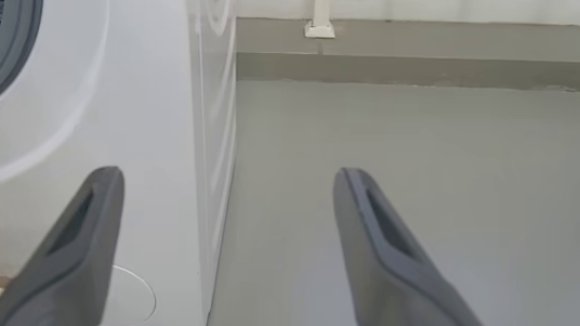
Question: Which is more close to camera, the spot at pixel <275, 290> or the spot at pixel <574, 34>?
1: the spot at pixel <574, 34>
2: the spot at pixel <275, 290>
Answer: 2

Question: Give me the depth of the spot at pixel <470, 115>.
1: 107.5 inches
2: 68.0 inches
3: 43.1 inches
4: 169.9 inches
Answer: 3

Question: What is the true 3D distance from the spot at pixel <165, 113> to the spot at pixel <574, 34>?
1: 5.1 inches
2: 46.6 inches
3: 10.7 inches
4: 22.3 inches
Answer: 2

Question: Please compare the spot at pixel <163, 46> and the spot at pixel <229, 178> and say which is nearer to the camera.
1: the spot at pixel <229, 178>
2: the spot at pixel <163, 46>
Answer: 2

